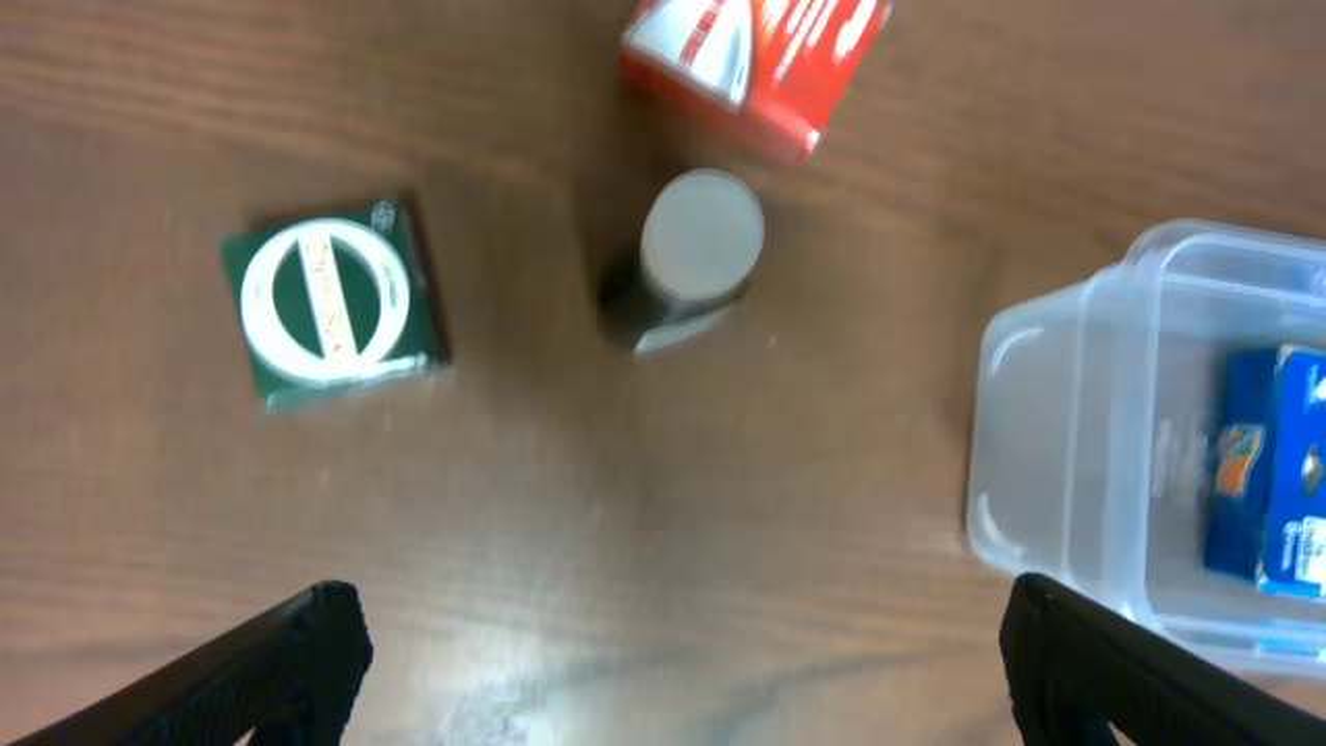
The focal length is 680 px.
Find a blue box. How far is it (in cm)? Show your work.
Pixel: (1269, 494)
Endpoints: (1264, 349), (1264, 591)
Size in the image = 591 - 349 = 242 px
Real size ≈ 10.3 cm
Depth = focal length × real size / size in the image = 680 × 10.3 / 242 = 28.9 cm
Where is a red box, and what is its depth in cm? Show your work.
Pixel: (753, 61)
Endpoints: (630, 80), (848, 80)
Size in the image = 848 - 630 = 218 px
Real size ≈ 8.7 cm
Depth = focal length × real size / size in the image = 680 × 8.7 / 218 = 27.1 cm
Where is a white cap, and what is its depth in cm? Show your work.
Pixel: (701, 241)
Endpoints: (672, 297), (732, 177)
Size in the image = √((732 - 672)² + (297 - 177)²) = 134 px
Real size ≈ 3.4 cm
Depth = focal length × real size / size in the image = 680 × 3.4 / 134 = 17.3 cm
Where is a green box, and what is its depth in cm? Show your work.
Pixel: (328, 280)
Endpoints: (242, 325), (425, 280)
Size in the image = √((425 - 242)² + (325 - 280)²) = 188 px
Real size ≈ 6.3 cm
Depth = focal length × real size / size in the image = 680 × 6.3 / 188 = 22.8 cm
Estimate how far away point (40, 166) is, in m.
0.250
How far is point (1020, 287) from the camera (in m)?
0.303
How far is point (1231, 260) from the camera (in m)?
0.218
